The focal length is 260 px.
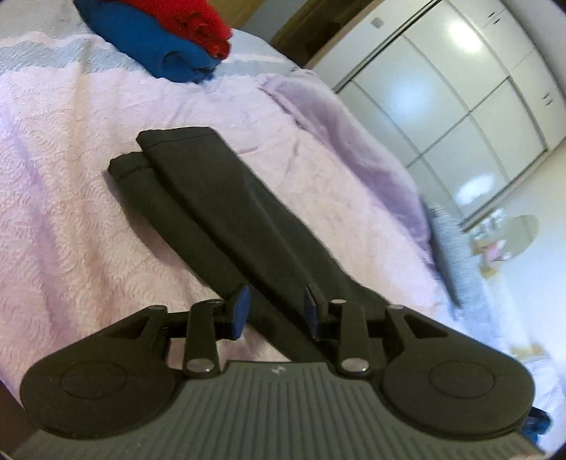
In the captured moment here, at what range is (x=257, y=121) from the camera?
485 millimetres

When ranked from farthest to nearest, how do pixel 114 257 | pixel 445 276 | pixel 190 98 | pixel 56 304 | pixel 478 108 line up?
pixel 478 108 > pixel 445 276 > pixel 190 98 > pixel 114 257 > pixel 56 304

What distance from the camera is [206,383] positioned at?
5.5cm

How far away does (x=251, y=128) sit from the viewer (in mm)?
453

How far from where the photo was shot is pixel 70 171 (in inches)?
5.67

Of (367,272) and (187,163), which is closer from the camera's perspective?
(187,163)

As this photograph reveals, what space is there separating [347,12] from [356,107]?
127.5cm

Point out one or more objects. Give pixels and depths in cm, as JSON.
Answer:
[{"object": "pink bedspread", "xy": [71, 176], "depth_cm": 14.3}, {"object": "folded red garment", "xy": [198, 21], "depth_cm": 28.2}, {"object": "grey pillow", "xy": [449, 247], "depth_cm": 73.9}]

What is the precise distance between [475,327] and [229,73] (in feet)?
4.01

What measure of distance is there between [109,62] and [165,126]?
138 mm

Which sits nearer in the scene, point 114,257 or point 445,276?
point 114,257

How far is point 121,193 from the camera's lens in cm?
17.5

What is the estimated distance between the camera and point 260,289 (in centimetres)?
18.6

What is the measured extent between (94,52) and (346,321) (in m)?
0.40

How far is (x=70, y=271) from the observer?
4.67 inches

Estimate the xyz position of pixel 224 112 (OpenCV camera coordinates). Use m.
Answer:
(-0.087, -0.193, 0.409)

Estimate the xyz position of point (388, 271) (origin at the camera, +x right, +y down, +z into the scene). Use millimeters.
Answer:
(242, 92, 529)

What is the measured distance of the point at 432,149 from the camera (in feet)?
6.36
